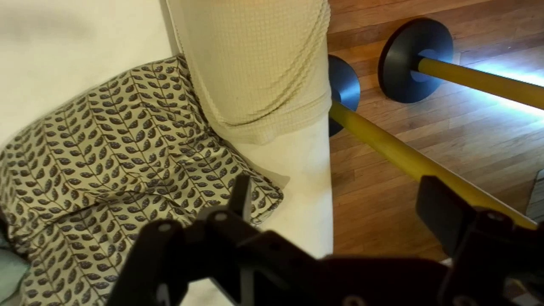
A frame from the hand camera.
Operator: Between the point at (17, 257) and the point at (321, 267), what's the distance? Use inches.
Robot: roughly 25.0 in
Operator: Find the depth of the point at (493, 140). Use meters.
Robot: The point at (493, 140) sits about 1.716 m away.
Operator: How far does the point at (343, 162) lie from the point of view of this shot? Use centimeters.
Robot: Roughly 146.1 cm from the viewpoint.
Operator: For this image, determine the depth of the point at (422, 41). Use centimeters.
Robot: About 125.0 cm from the camera.
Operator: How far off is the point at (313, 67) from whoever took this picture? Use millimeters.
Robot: It's about 501 mm away.
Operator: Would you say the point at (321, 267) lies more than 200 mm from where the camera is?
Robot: Nope
